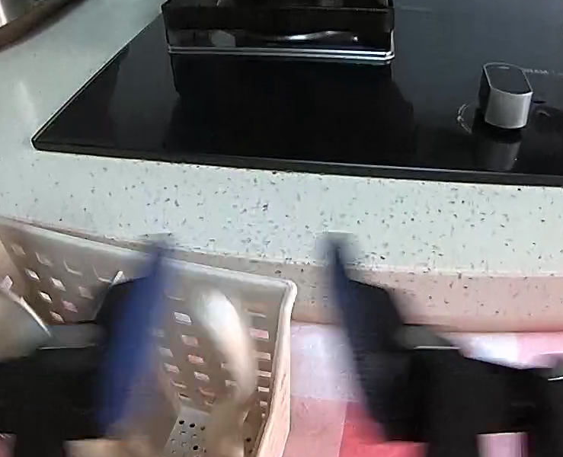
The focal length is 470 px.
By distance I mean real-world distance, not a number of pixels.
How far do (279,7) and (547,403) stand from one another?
1.225 ft

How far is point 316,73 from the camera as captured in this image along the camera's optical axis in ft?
1.24

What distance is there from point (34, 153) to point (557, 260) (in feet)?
1.18

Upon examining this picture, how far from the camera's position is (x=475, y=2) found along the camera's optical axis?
504 millimetres

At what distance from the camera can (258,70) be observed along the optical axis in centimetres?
38.8

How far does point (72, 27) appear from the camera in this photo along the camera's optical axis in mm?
528

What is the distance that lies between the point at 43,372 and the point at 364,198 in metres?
0.22

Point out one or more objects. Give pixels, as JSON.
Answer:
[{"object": "red-checked cloth", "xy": [510, 445]}, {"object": "cream perforated basket", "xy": [257, 407]}]

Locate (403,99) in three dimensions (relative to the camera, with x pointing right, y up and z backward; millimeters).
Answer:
(95, 96, -343)

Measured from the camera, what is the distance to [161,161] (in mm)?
310

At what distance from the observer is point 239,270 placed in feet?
0.82

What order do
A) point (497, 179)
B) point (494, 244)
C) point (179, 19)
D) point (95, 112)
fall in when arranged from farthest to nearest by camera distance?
point (179, 19) > point (95, 112) > point (497, 179) > point (494, 244)

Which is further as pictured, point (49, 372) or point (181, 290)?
point (181, 290)

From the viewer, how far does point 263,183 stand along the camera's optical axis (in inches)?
11.31

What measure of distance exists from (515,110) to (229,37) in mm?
261

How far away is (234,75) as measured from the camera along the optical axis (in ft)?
1.25

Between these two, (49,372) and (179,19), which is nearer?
(49,372)

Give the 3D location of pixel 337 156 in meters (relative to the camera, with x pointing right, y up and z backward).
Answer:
(0.036, 0.045, -0.297)
